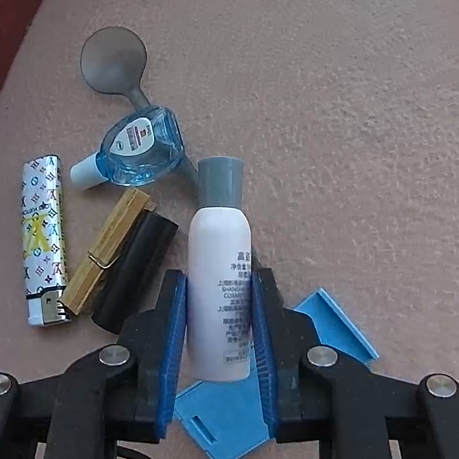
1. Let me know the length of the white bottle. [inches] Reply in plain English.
Roughly 2.7 inches.
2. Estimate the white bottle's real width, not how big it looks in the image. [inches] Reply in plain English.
About 0.8 inches.
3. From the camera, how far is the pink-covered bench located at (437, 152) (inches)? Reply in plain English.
Approximately 6.1 inches.
